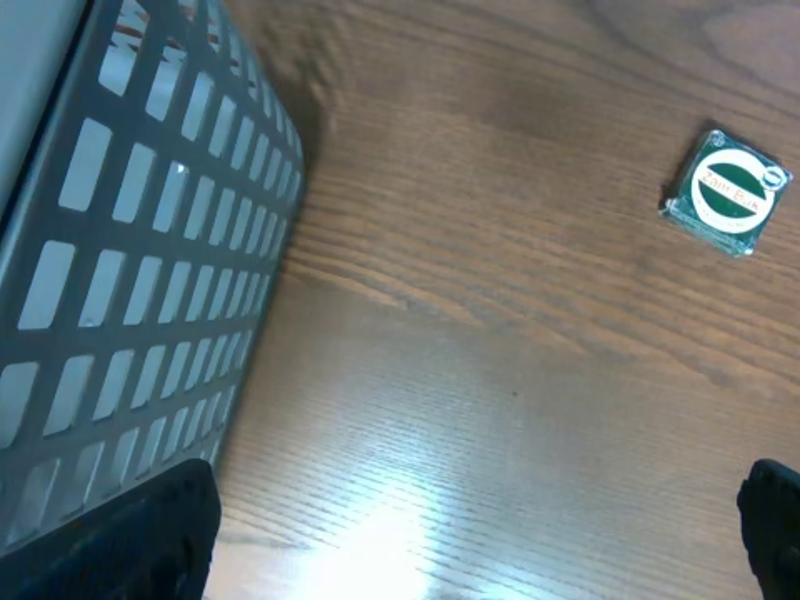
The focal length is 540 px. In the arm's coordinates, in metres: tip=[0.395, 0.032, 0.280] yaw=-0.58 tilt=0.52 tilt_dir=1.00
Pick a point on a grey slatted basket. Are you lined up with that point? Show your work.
Grey slatted basket: at (127, 239)
Going straight down, the gripper lands at: (473, 376)
Gap right in the picture: about -0.120 m
Gap up in the picture: about 0.059 m
Picture right, in the arm's axes = (cos(yaw), sin(yaw)) = (cos(-0.58), sin(-0.58)) = (0.836, -0.548)
Picture up, in the arm's axes = (-sin(yaw), cos(yaw)) = (0.548, 0.836)
Move = gap right * picture right + gap up * picture up = -0.120 * (0.836, -0.548) + 0.059 * (0.548, 0.836) = (-0.068, 0.115) m
New position = tip + move = (0.395, 0.032) + (-0.068, 0.115) = (0.327, 0.147) m
Distance to move = sqrt((-0.068)^2 + 0.115^2) = 0.134 m
Lined up (within 0.02 m)? 0.134 >= 0.02, so no
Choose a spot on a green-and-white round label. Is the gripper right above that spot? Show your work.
Green-and-white round label: at (734, 182)
Going straight down, the gripper lands at: (473, 376)
Gap right in the picture: about 0.172 m
Gap up in the picture: about 0.132 m
Picture right, in the arm's axes = (cos(yaw), sin(yaw)) = (cos(-0.58), sin(-0.58)) = (0.836, -0.548)
Picture up, in the arm's axes = (-sin(yaw), cos(yaw)) = (0.548, 0.836)
Move = gap right * picture right + gap up * picture up = 0.172 * (0.836, -0.548) + 0.132 * (0.548, 0.836) = (0.216, 0.016) m
New position = tip + move = (0.395, 0.032) + (0.216, 0.016) = (0.611, 0.048) m
Distance to move = sqrt(0.216^2 + 0.016^2) = 0.217 m
Lined up (within 0.02 m)? 0.217 >= 0.02, so no
